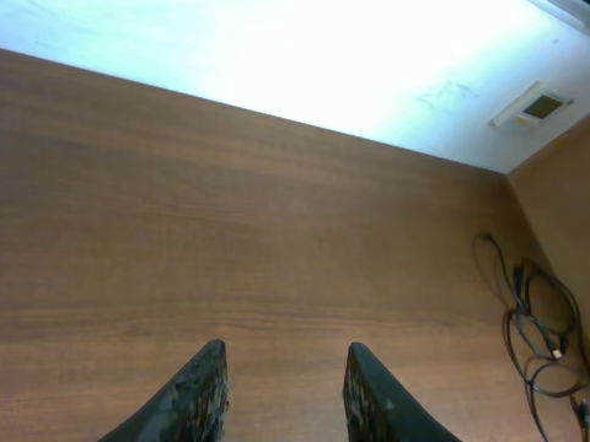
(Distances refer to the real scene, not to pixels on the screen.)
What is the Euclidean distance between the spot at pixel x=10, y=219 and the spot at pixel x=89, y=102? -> My estimate is 222 mm.
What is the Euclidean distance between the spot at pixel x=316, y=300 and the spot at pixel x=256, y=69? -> My estimate is 397 mm.
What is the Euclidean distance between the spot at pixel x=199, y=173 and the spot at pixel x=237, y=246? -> My estimate is 133 mm.
